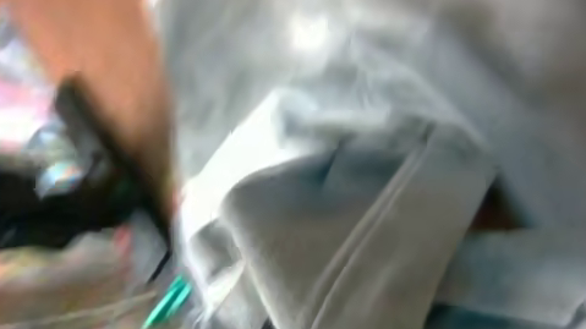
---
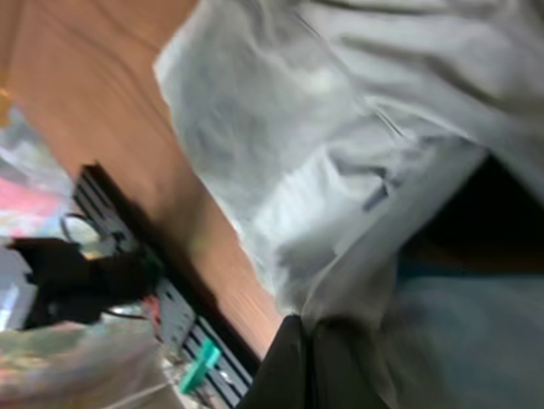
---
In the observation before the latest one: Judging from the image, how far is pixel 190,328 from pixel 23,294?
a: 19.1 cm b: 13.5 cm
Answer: a
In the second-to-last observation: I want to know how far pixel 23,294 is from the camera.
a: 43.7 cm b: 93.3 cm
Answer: a
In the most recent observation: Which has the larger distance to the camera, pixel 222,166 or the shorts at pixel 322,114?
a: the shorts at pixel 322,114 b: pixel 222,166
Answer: b
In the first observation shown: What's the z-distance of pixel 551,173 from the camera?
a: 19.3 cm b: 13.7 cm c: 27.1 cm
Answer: a
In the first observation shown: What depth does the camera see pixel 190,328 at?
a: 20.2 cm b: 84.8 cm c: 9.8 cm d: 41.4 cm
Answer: d
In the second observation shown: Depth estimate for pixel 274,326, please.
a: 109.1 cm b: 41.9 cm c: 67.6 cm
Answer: b
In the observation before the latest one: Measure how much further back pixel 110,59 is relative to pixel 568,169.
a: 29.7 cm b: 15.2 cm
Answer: a
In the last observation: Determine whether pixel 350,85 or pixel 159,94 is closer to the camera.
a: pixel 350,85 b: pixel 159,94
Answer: a
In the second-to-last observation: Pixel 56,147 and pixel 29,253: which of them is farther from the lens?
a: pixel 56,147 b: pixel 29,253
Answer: a
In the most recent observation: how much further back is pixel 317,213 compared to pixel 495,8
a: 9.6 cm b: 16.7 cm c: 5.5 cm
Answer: a
